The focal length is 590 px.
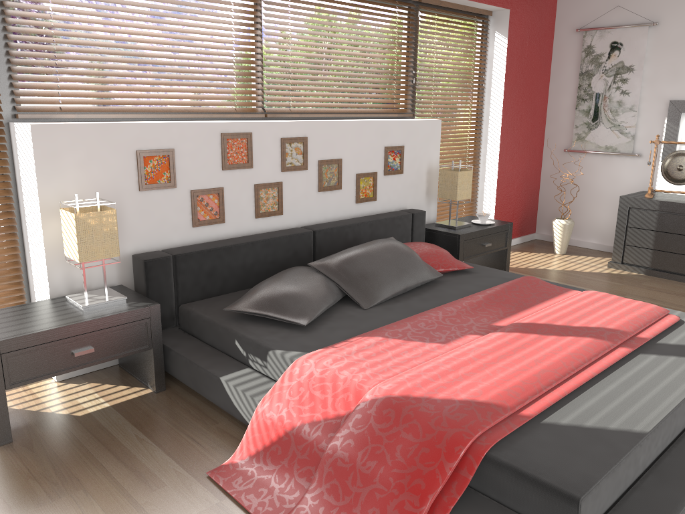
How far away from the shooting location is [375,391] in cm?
203

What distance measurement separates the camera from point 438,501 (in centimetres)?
168

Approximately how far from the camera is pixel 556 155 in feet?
18.9

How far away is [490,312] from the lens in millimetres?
2857

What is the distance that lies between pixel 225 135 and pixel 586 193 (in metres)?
3.79

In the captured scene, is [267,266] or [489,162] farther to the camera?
[489,162]

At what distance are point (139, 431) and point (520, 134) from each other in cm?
437

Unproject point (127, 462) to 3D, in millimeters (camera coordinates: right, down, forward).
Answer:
(-799, 762, 2204)

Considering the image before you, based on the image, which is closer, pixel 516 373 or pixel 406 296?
pixel 516 373

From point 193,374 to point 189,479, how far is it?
587mm

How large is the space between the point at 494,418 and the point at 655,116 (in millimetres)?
4252

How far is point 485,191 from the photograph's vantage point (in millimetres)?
5486

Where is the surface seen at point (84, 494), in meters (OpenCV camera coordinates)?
(-0.88, 0.81, 2.02)

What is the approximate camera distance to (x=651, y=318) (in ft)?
9.08

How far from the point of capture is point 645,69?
5.06m

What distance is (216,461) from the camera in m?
2.21

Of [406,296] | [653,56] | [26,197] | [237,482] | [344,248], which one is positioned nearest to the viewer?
[237,482]

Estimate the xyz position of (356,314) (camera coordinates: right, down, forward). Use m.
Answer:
(0.07, 0.28, 2.88)

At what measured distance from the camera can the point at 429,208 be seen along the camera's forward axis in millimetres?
4607

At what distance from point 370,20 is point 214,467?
3.22 m

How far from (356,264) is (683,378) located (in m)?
1.55

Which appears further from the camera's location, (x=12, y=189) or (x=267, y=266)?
(x=267, y=266)

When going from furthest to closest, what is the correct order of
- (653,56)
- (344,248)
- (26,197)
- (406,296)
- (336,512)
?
(653,56)
(344,248)
(406,296)
(26,197)
(336,512)
